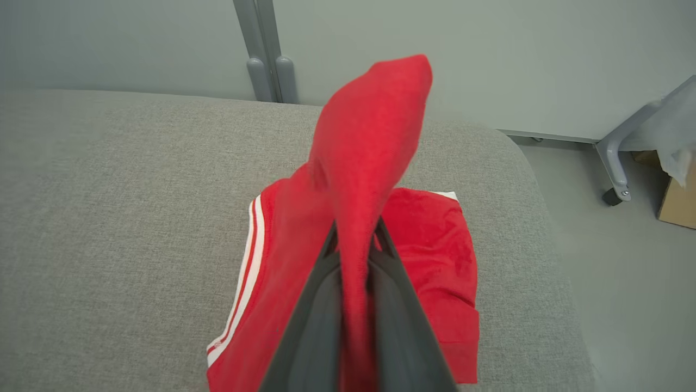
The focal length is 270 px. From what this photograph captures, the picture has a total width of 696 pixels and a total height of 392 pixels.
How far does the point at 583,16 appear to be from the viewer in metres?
0.437

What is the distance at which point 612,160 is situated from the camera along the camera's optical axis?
69.6 cm

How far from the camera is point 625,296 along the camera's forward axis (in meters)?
0.572

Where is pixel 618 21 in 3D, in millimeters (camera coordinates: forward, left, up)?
(436, -471, 300)

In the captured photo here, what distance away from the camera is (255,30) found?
19.20 inches

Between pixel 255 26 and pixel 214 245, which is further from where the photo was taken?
pixel 255 26

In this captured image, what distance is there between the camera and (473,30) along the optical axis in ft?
1.571

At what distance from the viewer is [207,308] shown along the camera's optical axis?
21.9 cm

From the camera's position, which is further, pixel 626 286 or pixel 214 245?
pixel 626 286

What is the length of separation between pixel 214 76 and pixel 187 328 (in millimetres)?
542

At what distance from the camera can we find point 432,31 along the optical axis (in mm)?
486

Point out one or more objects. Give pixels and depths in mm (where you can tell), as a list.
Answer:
- floor (598, 245): 632 mm
- metal leg (614, 152): 696 mm
- cardboard box (677, 201)

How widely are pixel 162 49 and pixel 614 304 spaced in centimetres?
109.8

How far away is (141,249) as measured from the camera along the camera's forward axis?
23.5 cm

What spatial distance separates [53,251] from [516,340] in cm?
42.5

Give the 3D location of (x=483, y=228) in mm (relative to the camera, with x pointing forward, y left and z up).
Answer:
(287, -146, -38)

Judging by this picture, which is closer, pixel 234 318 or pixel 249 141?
pixel 234 318

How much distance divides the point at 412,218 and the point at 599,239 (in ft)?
2.266
